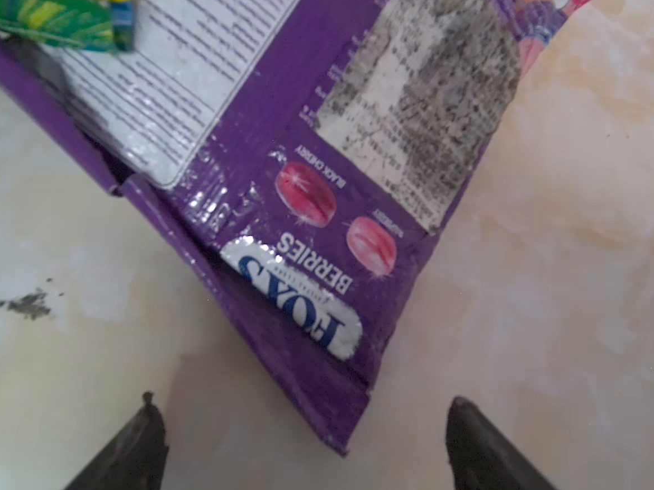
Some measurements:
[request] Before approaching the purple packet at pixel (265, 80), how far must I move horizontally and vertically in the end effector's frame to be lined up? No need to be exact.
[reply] left: 1 cm; up: 7 cm
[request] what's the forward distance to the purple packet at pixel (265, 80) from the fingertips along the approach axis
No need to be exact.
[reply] 3 cm
